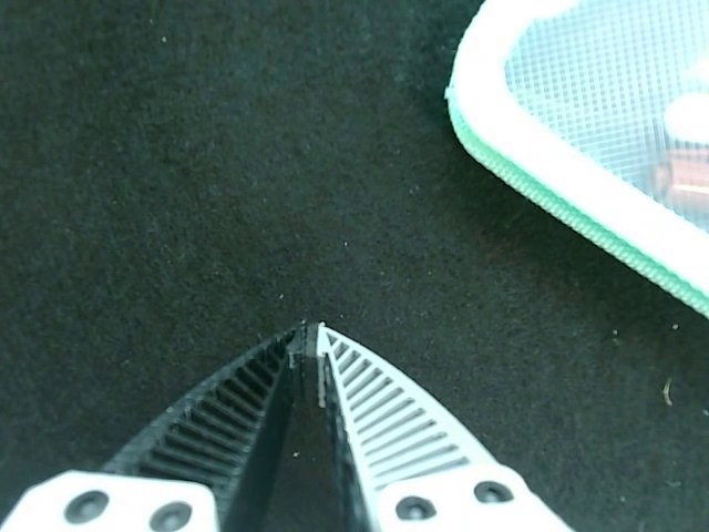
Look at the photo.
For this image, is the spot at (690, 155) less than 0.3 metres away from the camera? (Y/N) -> Y
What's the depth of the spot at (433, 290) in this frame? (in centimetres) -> Depth: 17.8 centimetres.
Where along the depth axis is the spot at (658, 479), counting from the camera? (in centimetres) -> The camera is 16.6 centimetres from the spot at (658, 479).
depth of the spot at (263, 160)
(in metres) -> Estimated at 0.187 metres.
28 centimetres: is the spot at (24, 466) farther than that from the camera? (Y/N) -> N
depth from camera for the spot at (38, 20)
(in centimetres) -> 20.1 centimetres.
